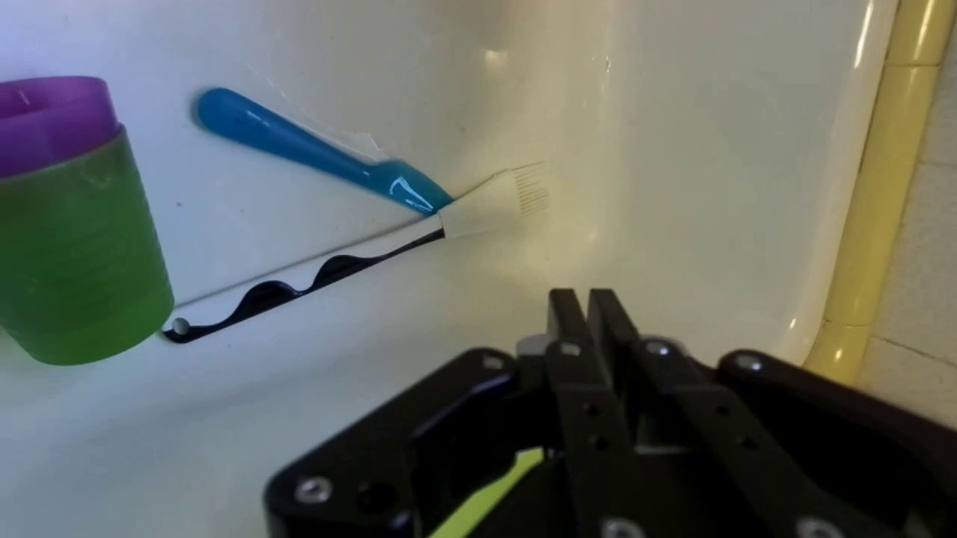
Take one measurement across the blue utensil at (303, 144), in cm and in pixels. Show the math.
Physical size ~ 15.0 cm
Opposite edges: (197, 101), (447, 204)
Size in the image = sqrt((447 - 197)**2 + (204 - 101)**2) = 270 px
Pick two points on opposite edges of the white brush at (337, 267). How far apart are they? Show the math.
Physical size ~ 25.4 cm
Opposite edges: (168, 338), (546, 181)
Size in the image = sqrt((546 - 168)**2 + (338 - 181)**2) = 409 px
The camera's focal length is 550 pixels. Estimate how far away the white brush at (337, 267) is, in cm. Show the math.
Depth = focal length * physical size / size in the image = 550 * 25.4 / 409 = 34.2 cm
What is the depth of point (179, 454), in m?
0.301
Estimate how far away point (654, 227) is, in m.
0.393
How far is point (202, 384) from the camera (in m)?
0.301
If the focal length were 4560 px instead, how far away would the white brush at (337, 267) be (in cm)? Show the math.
Depth = focal length * physical size / size in the image = 4560 * 25.4 / 409 = 283.2 cm
